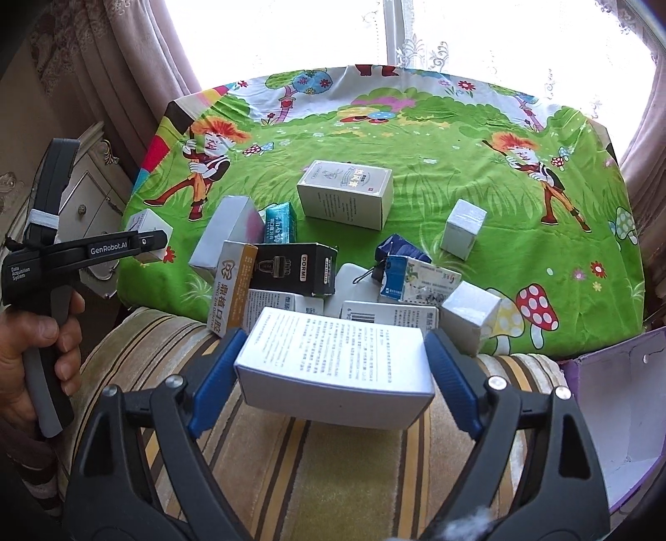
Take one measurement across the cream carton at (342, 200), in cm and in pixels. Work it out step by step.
True span: about 6.9 cm
Edges: (338, 222), (350, 163)
Apparent span = sqrt((350 - 338)^2 + (222 - 163)^2) = 60 px
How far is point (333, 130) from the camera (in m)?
0.437
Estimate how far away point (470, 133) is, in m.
0.397
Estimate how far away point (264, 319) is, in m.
0.117
